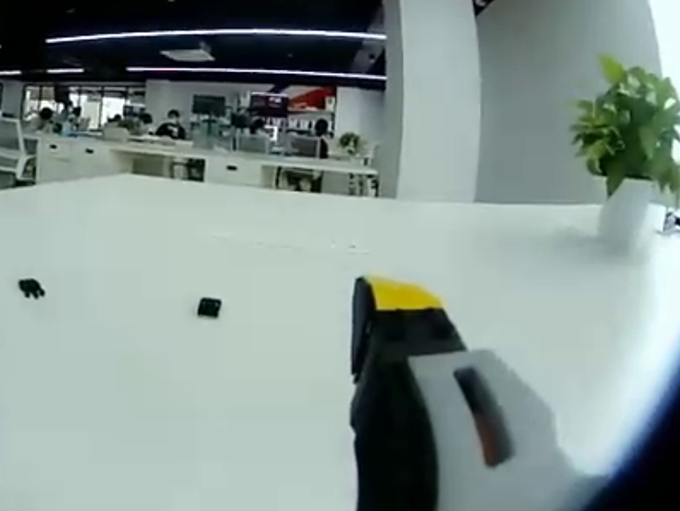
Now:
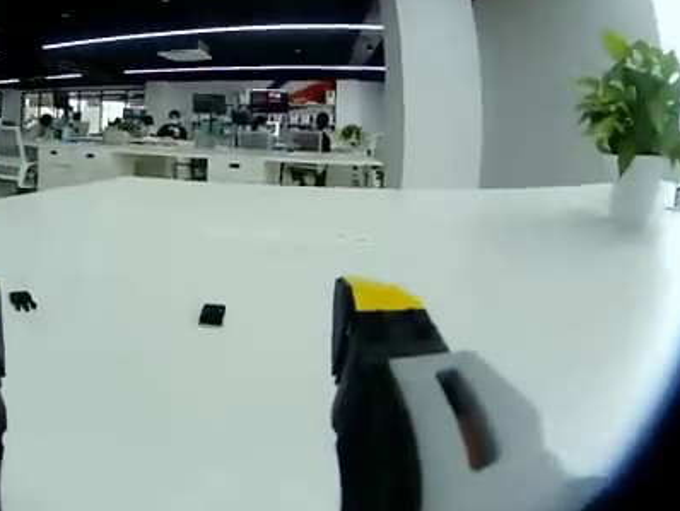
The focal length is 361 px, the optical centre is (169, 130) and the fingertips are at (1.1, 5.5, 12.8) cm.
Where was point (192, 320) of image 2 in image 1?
[189, 313]
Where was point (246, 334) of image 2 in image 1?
[245, 330]
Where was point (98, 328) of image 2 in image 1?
[101, 318]
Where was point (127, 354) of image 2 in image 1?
[129, 343]
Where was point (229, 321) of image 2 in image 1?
[226, 314]
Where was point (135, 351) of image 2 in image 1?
[137, 340]
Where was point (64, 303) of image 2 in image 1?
[66, 293]
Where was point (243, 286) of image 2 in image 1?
[242, 284]
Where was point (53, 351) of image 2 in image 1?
[52, 341]
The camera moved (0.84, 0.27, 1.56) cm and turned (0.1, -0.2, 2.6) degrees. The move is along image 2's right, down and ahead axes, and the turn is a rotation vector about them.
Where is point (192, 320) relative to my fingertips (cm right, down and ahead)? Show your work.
Same point in image 1: (189, 313)
Lens distortion: too large to triangulate
Estimated depth: about 27.4 cm
Right of the camera: about 1.9 cm
Down from the camera: about 16.0 cm
Offset = (right, down, depth) - fingertips = (1.9, 16.0, 27.4) - (1.1, 5.5, 12.8) = (0.8, 10.5, 14.6) cm
Between the fingers? no
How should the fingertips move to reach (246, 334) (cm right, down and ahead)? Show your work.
Same point in image 1: (245, 330)
Lens distortion: too large to triangulate
Estimated depth: about 24.8 cm
Right of the camera: about 6.1 cm
Down from the camera: about 16.1 cm
Offset = (right, down, depth) - fingertips = (6.1, 16.1, 24.8) - (1.1, 5.5, 12.8) = (5.0, 10.6, 12.0) cm
Between the fingers? no
